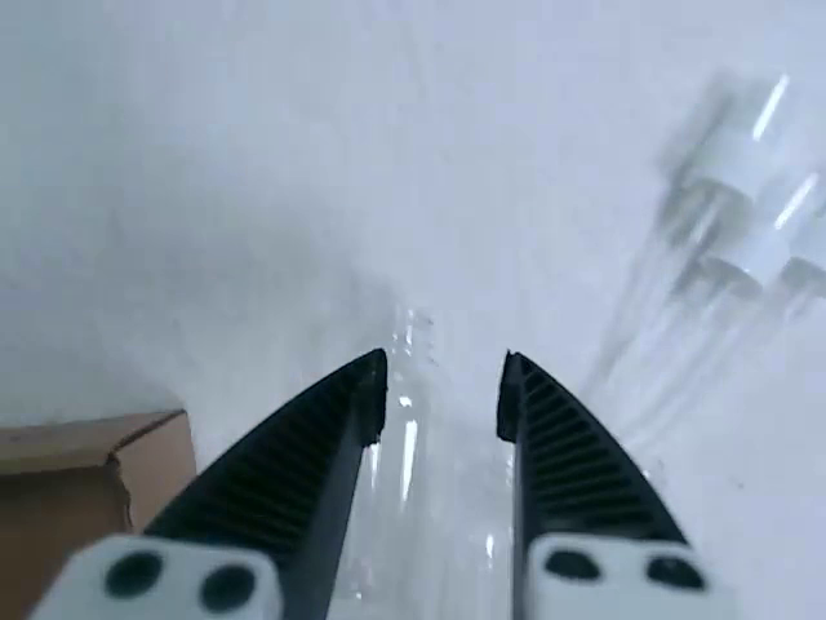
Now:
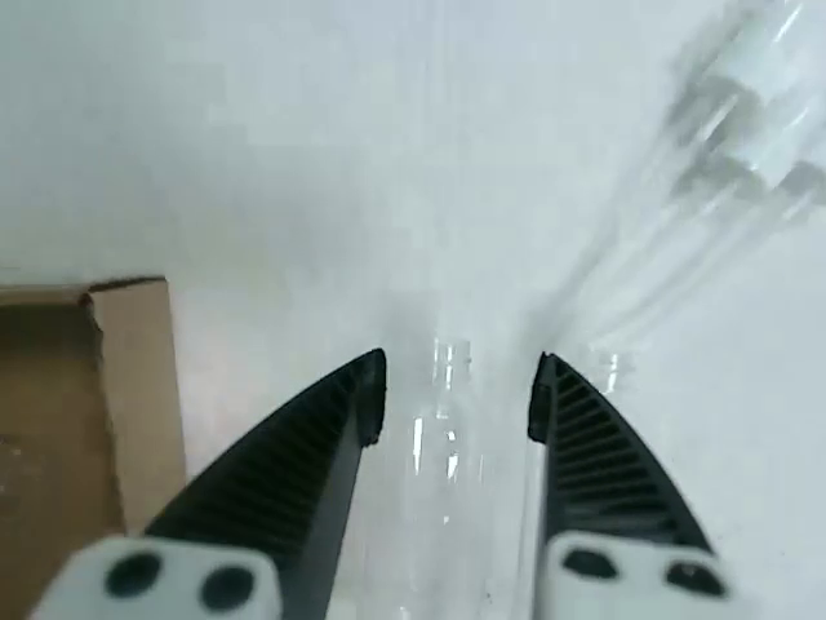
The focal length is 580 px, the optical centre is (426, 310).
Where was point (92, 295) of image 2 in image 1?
[117, 453]
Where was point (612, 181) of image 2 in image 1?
[610, 287]
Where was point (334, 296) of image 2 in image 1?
hidden
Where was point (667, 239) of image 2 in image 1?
[670, 340]
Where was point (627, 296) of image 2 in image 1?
[635, 399]
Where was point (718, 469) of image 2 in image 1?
[742, 567]
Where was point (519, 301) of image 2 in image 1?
hidden
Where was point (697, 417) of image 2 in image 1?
[717, 516]
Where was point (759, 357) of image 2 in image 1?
[773, 451]
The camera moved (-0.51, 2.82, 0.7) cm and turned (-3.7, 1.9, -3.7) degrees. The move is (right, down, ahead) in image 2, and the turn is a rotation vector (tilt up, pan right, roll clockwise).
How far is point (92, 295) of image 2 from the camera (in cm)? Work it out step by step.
In image 1: (117, 453)
Lens distortion: small
Without the rotation = (117, 453) rotated by (3.7, -1.9, 3.7) degrees = (89, 395)
Disparity in y = 395 − 295 = 100 px
Pixels from centre = 395 − 310 = 85 px
Depth = (focal length × move down − pixels from centre × move ahead) ÷ disparity = (580 × 2.82 − 85 × 0.7) ÷ 100 = (1635.6 − 59.5) ÷ 100 = 1576.1 ÷ 100 = 15.8 cm
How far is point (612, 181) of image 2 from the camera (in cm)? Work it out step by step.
In image 1: (610, 287)
Lens distortion: small
Without the rotation = (610, 287) rotated by (3.7, -1.9, 3.7) degrees = (592, 261)
Disparity in y = 261 − 181 = 80 px
Pixels from centre = 261 − 310 = -49 px
Depth = (focal length × move down − pixels from centre × move ahead) ÷ disparity = (580 × 2.82 − (-49) × 0.7) ÷ 80 = (1635.6 − (-34.3)) ÷ 80 = 1669.9 ÷ 80 = 20.9 cm
